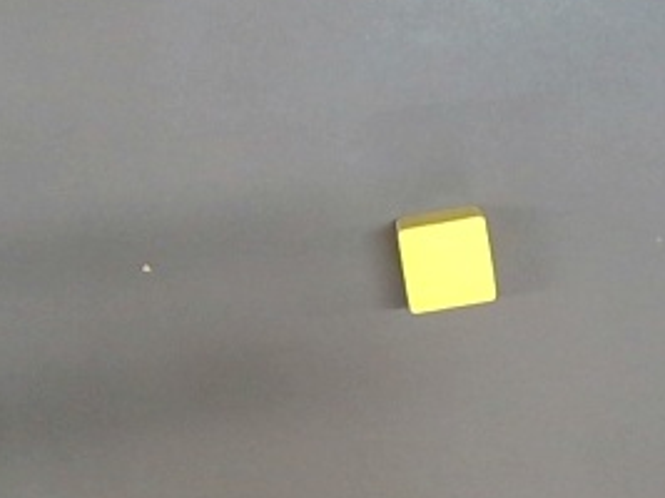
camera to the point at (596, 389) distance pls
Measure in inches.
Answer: 23.6in
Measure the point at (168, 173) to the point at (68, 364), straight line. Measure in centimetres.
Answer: 14.0cm
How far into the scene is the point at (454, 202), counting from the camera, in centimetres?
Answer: 58.2cm
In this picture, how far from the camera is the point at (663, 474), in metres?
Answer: 0.606m
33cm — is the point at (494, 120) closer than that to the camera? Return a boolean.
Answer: false
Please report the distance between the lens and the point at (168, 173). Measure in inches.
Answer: 23.2in
